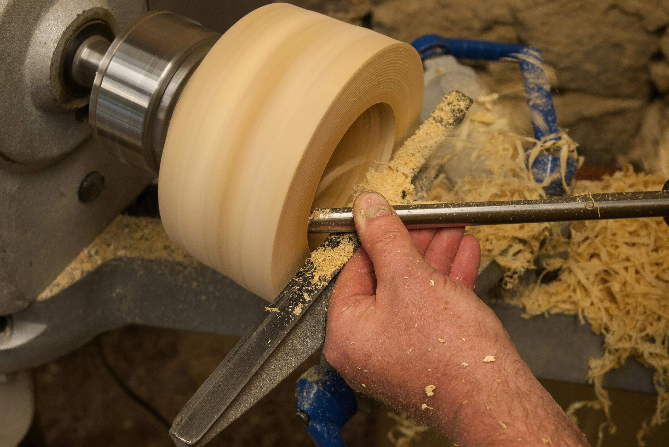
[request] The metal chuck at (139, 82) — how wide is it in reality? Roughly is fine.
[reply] 10 centimeters
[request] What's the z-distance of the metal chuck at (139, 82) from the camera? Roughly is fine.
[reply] 40 centimeters
